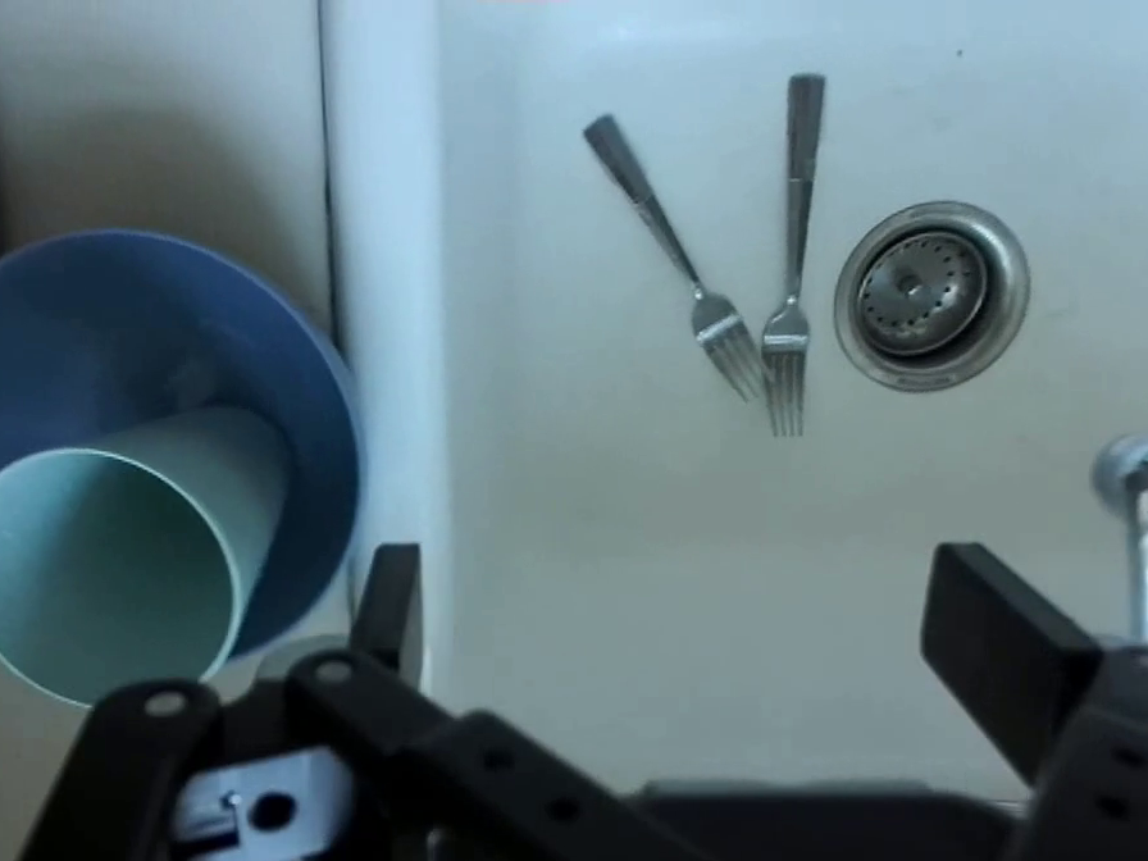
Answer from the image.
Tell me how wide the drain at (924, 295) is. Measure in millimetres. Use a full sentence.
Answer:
To grasp the drain at (924, 295), the gripper must open about 113 mm.
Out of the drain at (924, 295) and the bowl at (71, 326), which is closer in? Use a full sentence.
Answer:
Of the drain at (924, 295) and the bowl at (71, 326), nearest the camera position is the bowl.
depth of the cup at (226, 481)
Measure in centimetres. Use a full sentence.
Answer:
The cup at (226, 481) lies at roughly 31.2 cm from the camera.
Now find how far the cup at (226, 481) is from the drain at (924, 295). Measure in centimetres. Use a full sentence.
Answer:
The 3D distance between the drain at (924, 295) and the cup at (226, 481) comes to 45.3 cm.
